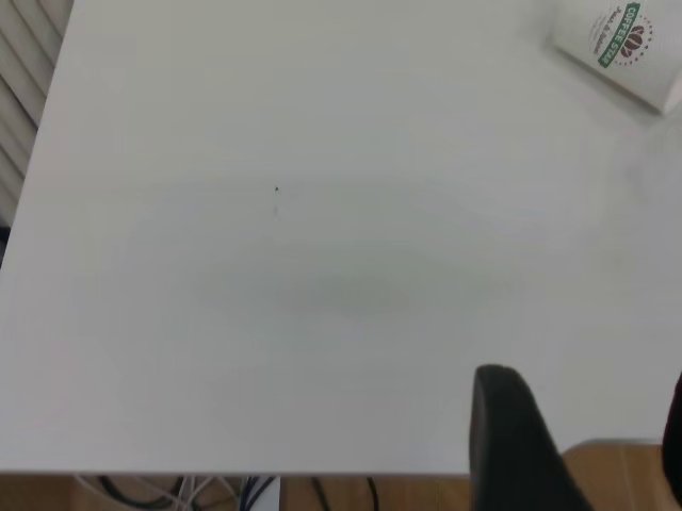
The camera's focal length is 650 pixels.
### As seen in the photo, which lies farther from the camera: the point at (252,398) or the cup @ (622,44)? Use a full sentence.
For the point at (252,398) versus the cup @ (622,44), the deeper object is the cup @ (622,44).

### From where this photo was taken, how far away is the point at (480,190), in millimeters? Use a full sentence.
The range from the camera to the point at (480,190) is 550 millimeters.

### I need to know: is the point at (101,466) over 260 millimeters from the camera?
Yes.

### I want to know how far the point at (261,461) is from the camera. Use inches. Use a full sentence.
Along the camera's viewing axis, the point at (261,461) is 17.8 inches out.

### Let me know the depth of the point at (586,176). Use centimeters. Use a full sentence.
The point at (586,176) lies at roughly 55.5 centimeters from the camera.

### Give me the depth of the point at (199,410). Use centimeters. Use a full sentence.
From the lens, the point at (199,410) is about 46.9 centimeters away.

